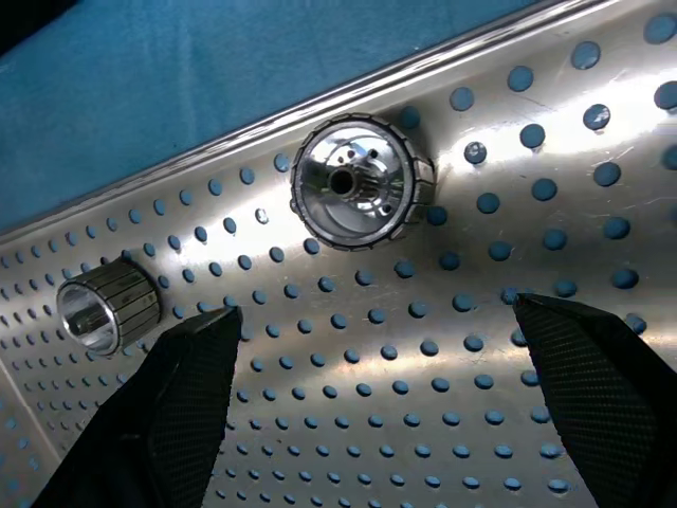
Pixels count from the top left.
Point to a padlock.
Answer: Not found
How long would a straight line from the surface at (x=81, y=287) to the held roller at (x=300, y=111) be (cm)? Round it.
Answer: Not in view
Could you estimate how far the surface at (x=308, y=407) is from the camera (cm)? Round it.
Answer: 20 centimetres
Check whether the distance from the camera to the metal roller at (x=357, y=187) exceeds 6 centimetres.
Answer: Yes
